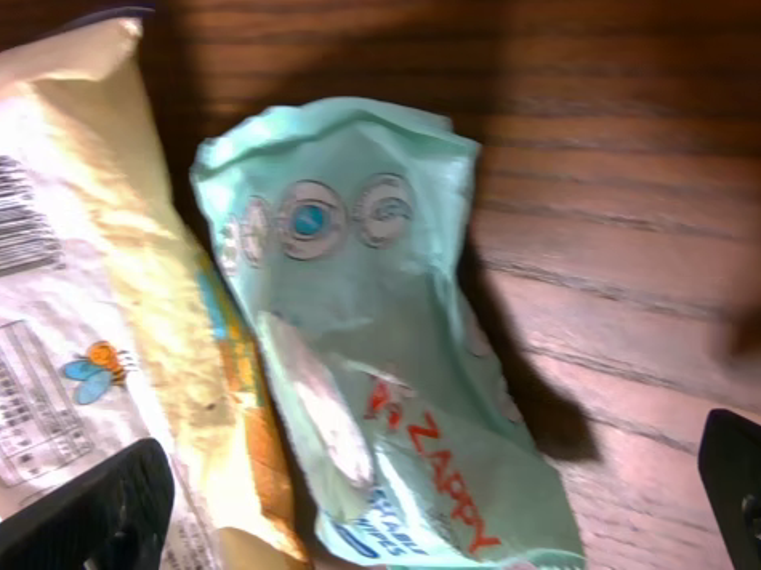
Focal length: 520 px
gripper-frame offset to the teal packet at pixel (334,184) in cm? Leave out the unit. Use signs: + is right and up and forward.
(-1.6, 4.6, 2.5)
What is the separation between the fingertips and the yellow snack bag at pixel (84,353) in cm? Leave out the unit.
8.9
